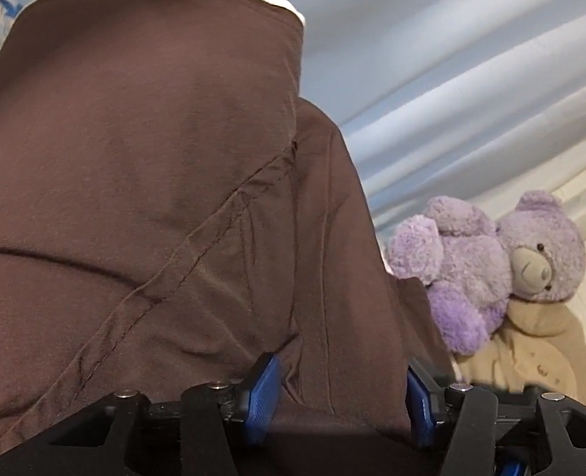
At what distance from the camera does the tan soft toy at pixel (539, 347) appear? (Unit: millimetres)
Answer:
Around 603 mm
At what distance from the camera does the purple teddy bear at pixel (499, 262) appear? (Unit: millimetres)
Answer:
Around 630 mm
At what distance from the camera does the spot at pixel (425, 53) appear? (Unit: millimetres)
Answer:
Around 521 mm
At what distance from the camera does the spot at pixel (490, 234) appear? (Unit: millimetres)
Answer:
Around 647 mm
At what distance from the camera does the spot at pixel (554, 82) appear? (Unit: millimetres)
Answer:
Around 555 mm
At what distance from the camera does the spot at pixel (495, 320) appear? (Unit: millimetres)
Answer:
Around 672 mm
